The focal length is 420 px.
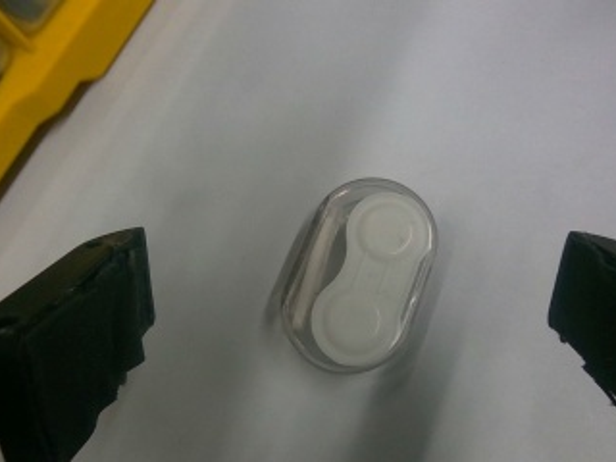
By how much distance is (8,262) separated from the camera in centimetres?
16.3

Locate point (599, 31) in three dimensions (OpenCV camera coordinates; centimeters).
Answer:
(11.9, -8.1, 16.8)

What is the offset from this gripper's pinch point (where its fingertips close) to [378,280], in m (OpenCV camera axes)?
(0.011, 0.008, 0.016)

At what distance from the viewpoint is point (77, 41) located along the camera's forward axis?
0.543ft

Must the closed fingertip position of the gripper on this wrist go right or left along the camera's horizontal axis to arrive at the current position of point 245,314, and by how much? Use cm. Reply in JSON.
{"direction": "left", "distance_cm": 3.3}

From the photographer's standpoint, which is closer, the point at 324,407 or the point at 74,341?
the point at 74,341

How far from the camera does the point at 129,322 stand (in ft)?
0.26

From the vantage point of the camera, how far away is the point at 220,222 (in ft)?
0.52

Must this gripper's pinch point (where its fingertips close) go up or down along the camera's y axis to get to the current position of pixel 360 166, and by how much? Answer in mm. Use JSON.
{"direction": "up", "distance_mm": 32}

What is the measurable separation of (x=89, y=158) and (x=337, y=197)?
108 millimetres

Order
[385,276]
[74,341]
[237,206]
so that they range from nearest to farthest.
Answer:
1. [74,341]
2. [385,276]
3. [237,206]

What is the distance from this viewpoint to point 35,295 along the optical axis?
64mm

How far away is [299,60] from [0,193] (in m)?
0.14

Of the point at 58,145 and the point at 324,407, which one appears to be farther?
the point at 58,145

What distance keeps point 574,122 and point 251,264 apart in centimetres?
13.4

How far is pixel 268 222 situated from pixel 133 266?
0.08 m

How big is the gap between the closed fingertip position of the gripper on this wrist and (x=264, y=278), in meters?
0.05

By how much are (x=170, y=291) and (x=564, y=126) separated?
0.528 feet

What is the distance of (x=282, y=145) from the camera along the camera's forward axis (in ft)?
0.55

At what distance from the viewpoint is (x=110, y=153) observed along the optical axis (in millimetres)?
173

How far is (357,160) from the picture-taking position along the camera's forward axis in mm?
162

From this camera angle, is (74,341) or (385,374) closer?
(74,341)

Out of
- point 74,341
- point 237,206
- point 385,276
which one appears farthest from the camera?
point 237,206

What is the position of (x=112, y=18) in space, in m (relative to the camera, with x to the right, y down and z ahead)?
(-0.083, -0.090, 0.176)

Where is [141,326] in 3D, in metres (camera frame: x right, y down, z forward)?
(-0.033, 0.019, 0.084)

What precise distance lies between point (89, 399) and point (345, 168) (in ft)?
0.39

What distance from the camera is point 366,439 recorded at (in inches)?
5.22
